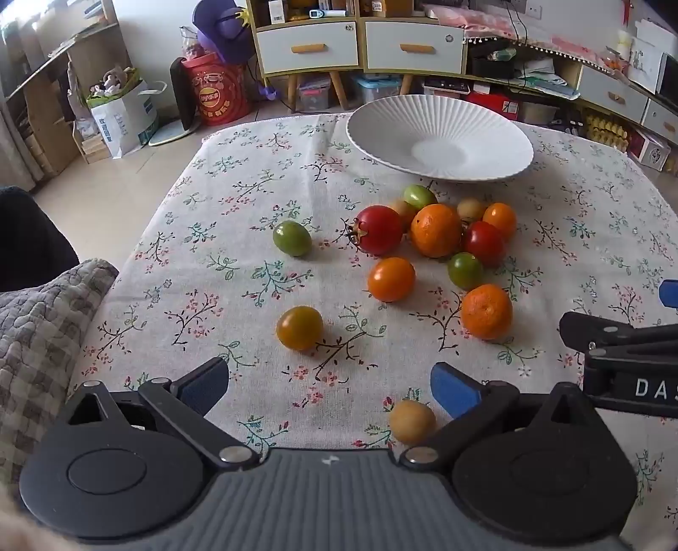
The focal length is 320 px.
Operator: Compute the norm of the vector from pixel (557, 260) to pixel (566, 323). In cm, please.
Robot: 13.8 cm.
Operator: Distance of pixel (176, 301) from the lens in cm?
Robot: 24.1 cm.
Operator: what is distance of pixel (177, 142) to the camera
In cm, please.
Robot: 113.0 cm.
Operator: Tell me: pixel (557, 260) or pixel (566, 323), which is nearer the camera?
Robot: Pixel (566, 323).
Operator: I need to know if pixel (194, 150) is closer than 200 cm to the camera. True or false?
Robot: True.
